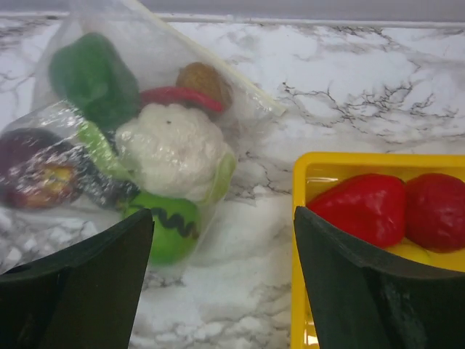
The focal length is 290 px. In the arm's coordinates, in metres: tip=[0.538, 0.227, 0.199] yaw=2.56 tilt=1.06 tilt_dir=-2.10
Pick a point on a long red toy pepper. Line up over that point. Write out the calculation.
Long red toy pepper: pixel (168, 94)
Spot straight below the gripper: (245, 222)
Gap right in the picture ≈ -0.068 m
Gap up in the picture ≈ 0.124 m
Picture right, in the arm's axes = (cos(yaw), sin(yaw)) = (cos(2.56), sin(2.56)) = (-0.836, 0.549)
Picture up, in the arm's axes = (-sin(yaw), cos(yaw)) = (-0.549, -0.836)
Move = gap right × picture right + gap up × picture up = -0.068 × (-0.836, 0.549) + 0.124 × (-0.549, -0.836) = (-0.011, -0.141) m
New position = tip + move = (0.538, 0.227) + (-0.011, -0.141) = (0.527, 0.086) m
Length of the move = √((-0.011)² + (-0.141)²) = 0.141 m
Already lined up (within 0.02 m)? 0.141 ≥ 0.02, so no
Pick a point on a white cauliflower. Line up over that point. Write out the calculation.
White cauliflower: pixel (173, 148)
Spot straight below the gripper: (245, 222)
Gap right in the picture ≈ -0.055 m
Gap up in the picture ≈ 0.061 m
Picture right, in the arm's axes = (cos(yaw), sin(yaw)) = (cos(2.56), sin(2.56)) = (-0.836, 0.549)
Picture up, in the arm's axes = (-sin(yaw), cos(yaw)) = (-0.549, -0.836)
Move = gap right × picture right + gap up × picture up = -0.055 × (-0.836, 0.549) + 0.061 × (-0.549, -0.836) = (0.012, -0.081) m
New position = tip + move = (0.538, 0.227) + (0.012, -0.081) = (0.550, 0.146) m
Length of the move = √(0.012² + (-0.081)²) = 0.082 m
Already lined up (within 0.02 m)? 0.082 ≥ 0.02, so no
